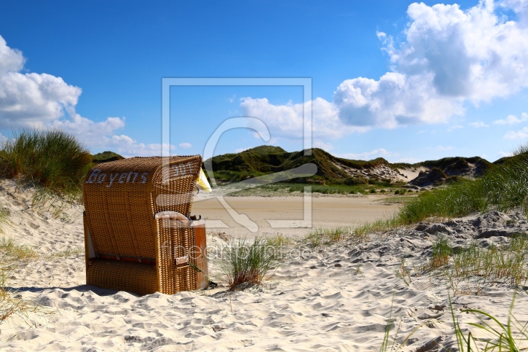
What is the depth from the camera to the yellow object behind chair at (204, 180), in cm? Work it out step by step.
Edges: (200, 169), (210, 192)
Real size across the line of sight ≈ 33.0 cm
Size in pixels = √((210 − 200)² + (192 − 169)²) = 25 px
Focal length ≈ 460 px
Distance = focal length × real size ÷ size in pixels = 460 × 33.0 ÷ 25 = 607.2 cm
